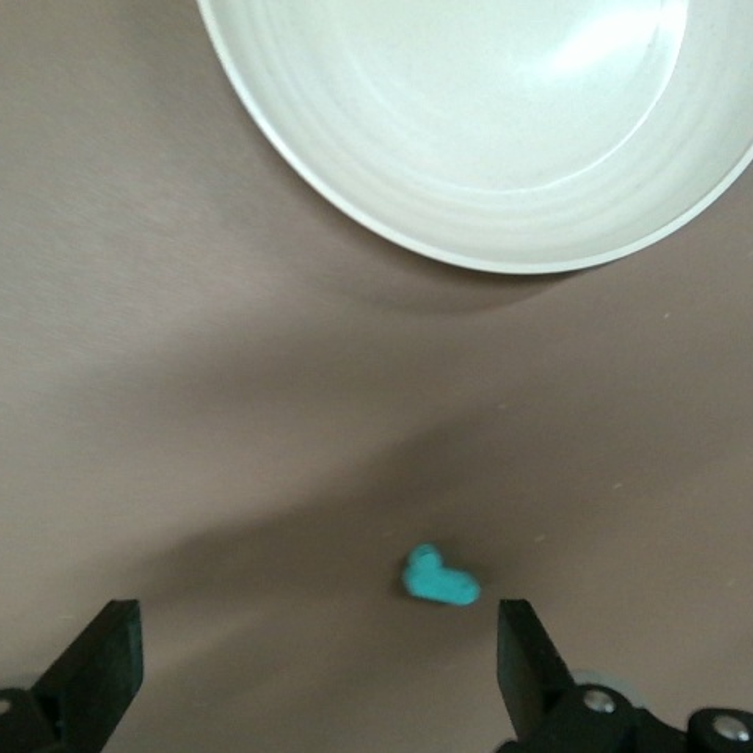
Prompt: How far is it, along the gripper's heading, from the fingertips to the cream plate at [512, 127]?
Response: 5.4 cm.

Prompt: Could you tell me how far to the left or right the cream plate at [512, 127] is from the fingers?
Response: 6.2 cm to the right.

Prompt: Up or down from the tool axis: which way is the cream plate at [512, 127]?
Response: Up.

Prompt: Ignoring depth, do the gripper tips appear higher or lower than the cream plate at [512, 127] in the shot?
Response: Lower.

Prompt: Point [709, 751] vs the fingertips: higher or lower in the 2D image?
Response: Lower.

